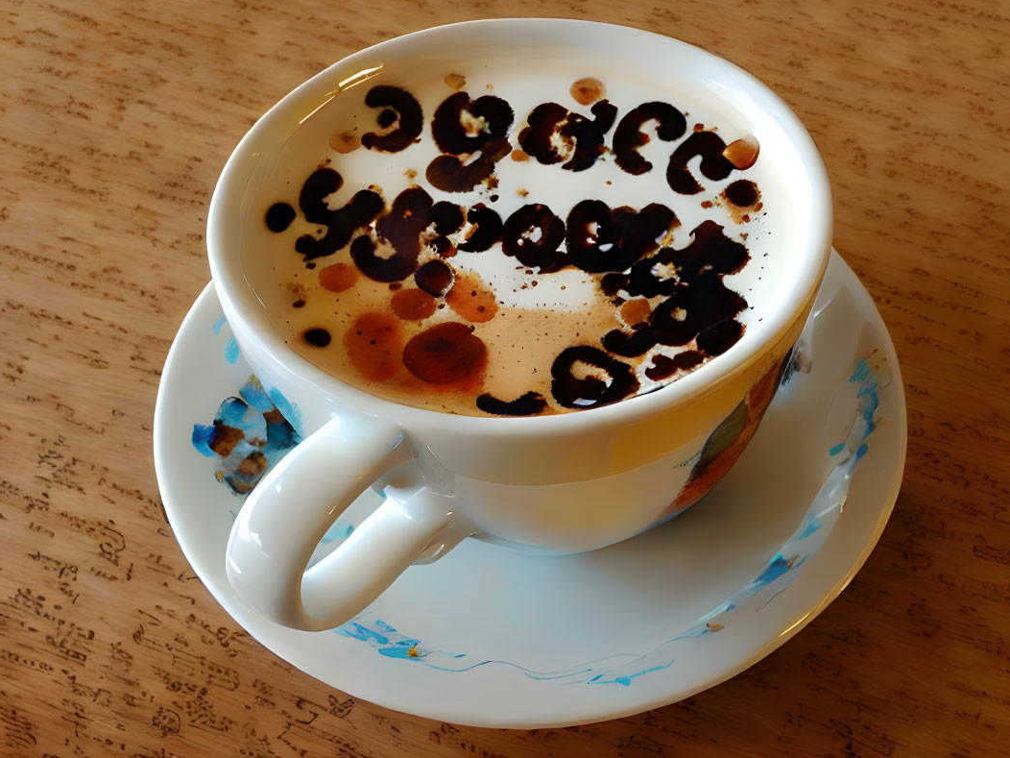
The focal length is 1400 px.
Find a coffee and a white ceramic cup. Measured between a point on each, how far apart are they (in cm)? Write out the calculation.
Coffee: at (515, 237), depth ≈ 25.4 cm
White ceramic cup: at (494, 453), depth ≈ 21.8 cm
Offset across the image ≈ 3.7 cm
Depth offset = 25.4 - 21.8 = 3.6 cm
Total distance = sqrt(offset across the image^2 + depth offset^2) = sqrt(3.7^2 + 3.6^2) = 5.2 cm
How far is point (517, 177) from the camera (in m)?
0.26
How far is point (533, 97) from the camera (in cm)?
27.6
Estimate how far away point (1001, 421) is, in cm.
28.7
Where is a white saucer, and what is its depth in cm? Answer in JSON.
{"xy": [605, 595], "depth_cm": 26.1}
